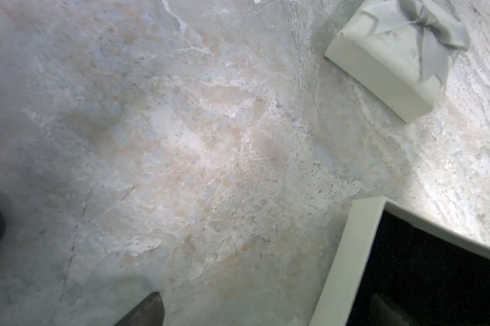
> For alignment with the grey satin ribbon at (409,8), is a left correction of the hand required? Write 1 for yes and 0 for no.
0
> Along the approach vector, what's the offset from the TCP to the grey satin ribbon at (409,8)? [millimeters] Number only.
103
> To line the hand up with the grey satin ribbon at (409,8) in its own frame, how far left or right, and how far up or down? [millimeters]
90 right / 116 up
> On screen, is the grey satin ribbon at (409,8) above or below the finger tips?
above
